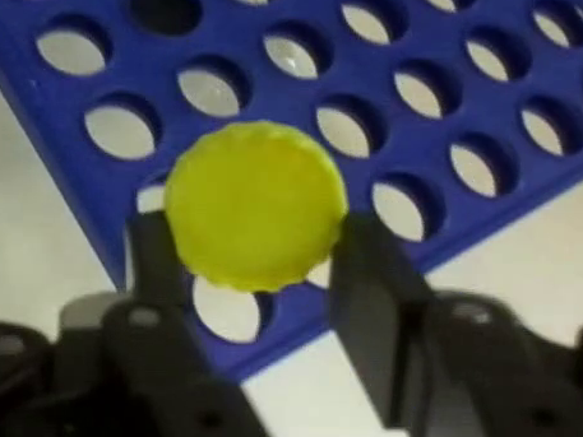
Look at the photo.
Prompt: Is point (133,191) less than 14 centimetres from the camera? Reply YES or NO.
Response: NO

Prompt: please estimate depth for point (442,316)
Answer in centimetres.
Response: The camera is 13.5 centimetres from point (442,316).

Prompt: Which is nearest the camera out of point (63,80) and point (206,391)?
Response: Pretty sure it's point (206,391).

